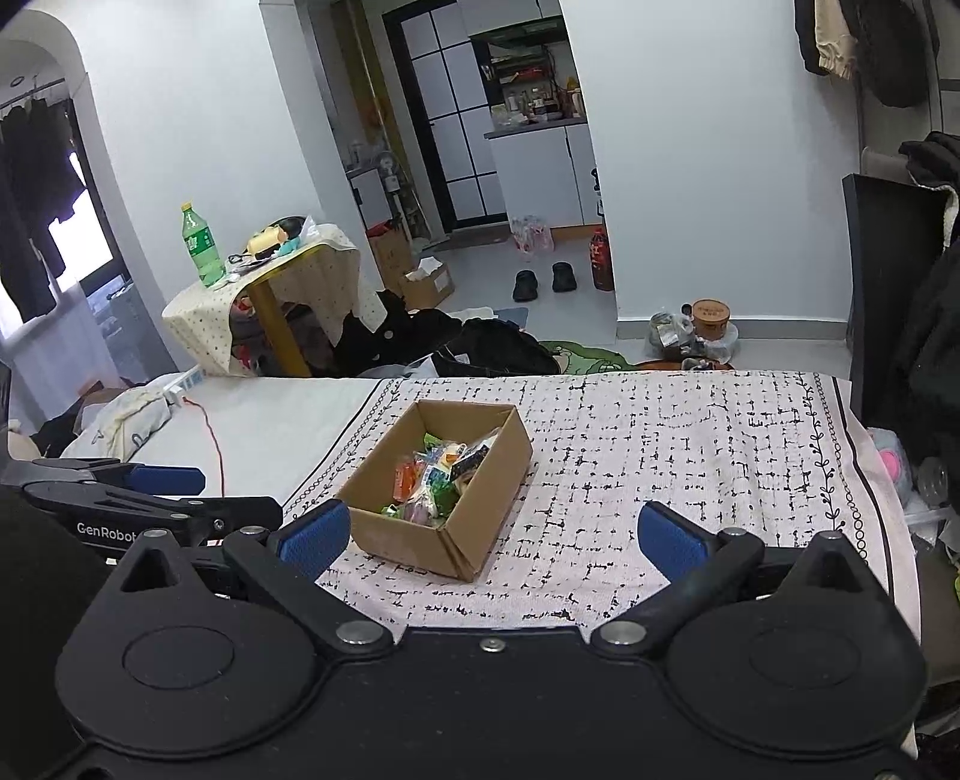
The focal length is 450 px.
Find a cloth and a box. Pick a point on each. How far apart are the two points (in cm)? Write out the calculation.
Cloth: pixel (321, 277), depth ≈ 139.9 cm
Box: pixel (458, 548), depth ≈ 42.5 cm
Difference across the image ≈ 77.1 cm
Depth difference = 139.9 - 42.5 = 97.4 cm
Total distance = √(difference across the image² + depth difference²) = √(77.1² + 97.4²) = 124.2 cm
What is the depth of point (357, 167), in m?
2.789
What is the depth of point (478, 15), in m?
2.035
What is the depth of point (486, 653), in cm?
5.3
